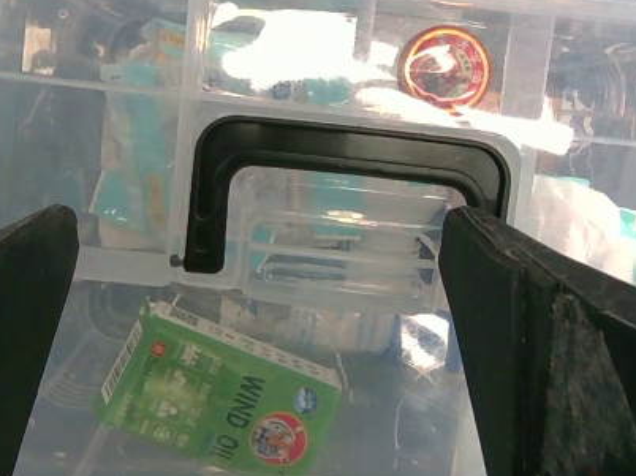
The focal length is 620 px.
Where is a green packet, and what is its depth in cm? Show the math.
Location: (212, 394)
Edge pixels: (119, 355), (323, 439)
Size in the image = √((323 - 119)² + (439 - 355)²) = 221 px
Physical size ≈ 5.8 cm
Distance from the camera = focal length × physical size / size in the image = 620 × 5.8 / 221 = 16.3 cm
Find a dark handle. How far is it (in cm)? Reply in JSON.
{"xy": [236, 143], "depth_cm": 15.2}
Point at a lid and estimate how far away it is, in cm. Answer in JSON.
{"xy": [619, 102], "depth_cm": 15.6}
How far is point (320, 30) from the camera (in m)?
0.151
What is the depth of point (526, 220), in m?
0.157
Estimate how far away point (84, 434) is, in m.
0.166
